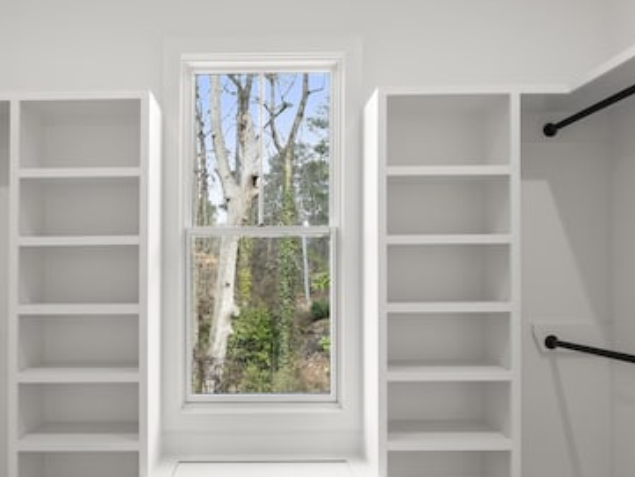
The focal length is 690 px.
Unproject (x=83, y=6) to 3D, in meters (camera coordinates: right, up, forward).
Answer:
(-1.08, 1.07, 3.11)

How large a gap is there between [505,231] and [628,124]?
80 centimetres

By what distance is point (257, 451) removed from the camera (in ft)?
10.0

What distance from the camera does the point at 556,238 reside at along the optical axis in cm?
330

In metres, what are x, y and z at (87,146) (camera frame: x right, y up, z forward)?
(-1.05, 0.42, 3.05)

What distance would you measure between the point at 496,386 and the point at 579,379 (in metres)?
0.52

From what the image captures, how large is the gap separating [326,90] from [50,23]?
1316 mm

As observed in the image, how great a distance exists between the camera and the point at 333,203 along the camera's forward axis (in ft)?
10.6

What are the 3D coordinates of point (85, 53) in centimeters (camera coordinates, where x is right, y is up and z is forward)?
(-107, 85, 310)

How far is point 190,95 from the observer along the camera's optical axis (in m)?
3.19

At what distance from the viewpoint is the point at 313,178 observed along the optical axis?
10.7 feet

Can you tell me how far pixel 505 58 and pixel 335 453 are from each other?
195 cm

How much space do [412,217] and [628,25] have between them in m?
1.23

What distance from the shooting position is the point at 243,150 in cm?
324

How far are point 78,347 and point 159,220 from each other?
701 mm

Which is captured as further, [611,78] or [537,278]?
[537,278]

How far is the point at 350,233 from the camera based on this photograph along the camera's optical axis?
3.15 m

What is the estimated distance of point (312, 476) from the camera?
111 inches

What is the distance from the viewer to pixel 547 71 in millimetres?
3306

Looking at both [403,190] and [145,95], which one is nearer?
[145,95]
